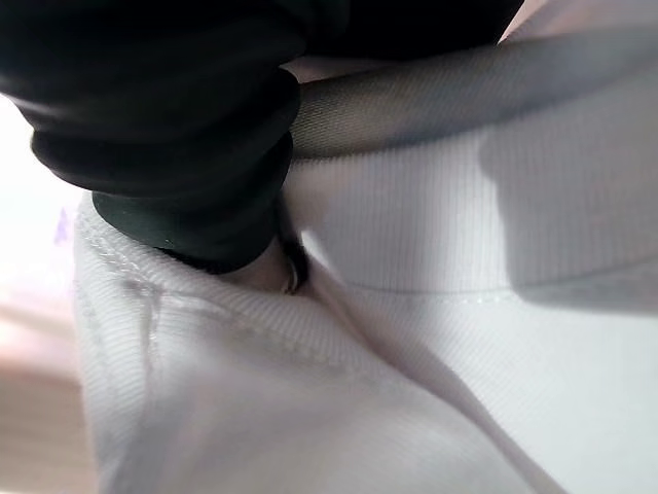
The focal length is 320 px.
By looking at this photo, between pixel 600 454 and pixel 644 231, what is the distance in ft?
0.201

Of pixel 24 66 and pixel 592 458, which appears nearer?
pixel 24 66

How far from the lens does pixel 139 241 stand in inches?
2.55

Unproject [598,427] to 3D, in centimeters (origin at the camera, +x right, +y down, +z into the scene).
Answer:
(7.5, 4.5, 8.6)

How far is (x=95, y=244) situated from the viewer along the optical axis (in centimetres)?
6.8

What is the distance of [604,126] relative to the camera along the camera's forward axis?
7.5 centimetres

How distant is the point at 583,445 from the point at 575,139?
3.17 inches

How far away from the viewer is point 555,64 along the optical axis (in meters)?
0.074

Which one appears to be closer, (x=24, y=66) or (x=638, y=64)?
(x=24, y=66)

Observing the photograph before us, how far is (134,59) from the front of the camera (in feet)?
0.133

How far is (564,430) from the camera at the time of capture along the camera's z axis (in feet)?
0.289

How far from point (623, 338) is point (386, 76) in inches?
3.31

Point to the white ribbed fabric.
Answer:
(411, 340)

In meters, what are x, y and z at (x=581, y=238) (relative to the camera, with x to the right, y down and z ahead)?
(0.062, -0.005, 0.076)

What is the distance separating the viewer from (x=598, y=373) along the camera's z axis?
0.271 ft

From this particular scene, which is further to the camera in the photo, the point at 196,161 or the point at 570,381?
the point at 570,381

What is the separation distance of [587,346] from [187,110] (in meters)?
0.103

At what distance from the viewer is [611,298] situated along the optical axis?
7.7cm
